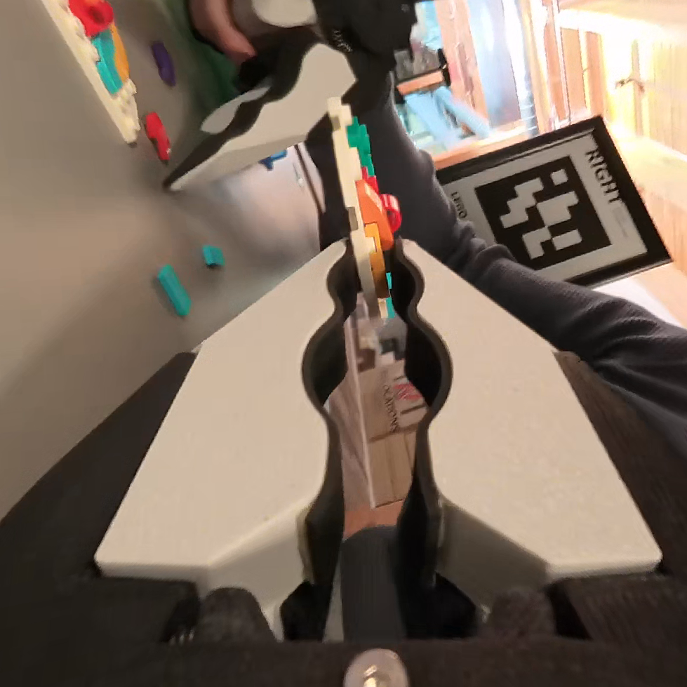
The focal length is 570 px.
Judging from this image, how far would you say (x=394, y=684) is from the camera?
0.054 metres

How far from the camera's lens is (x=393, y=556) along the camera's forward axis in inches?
13.34

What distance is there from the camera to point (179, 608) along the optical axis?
0.064 meters

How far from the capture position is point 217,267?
0.814 feet

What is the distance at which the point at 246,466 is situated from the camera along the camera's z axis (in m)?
0.078

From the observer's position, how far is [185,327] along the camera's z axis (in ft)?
0.645

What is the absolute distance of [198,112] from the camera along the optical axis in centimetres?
28.9

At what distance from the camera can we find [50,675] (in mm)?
59

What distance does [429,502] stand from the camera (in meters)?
0.078
